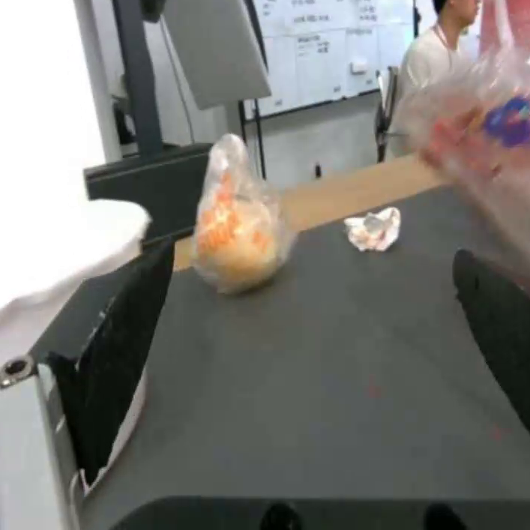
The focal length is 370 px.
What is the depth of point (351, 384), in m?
0.223
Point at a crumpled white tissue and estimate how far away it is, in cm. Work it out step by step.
Location: (374, 229)
Opposite edges: (348, 239), (400, 225)
Apparent size = sqrt((400 - 348)^2 + (239 - 225)^2) = 54 px
Physical size: about 5.7 cm
Distance from the camera = focal length * physical size / apparent size = 370 * 5.7 / 54 = 39.1 cm
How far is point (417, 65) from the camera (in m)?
1.989
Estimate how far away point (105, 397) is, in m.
0.087
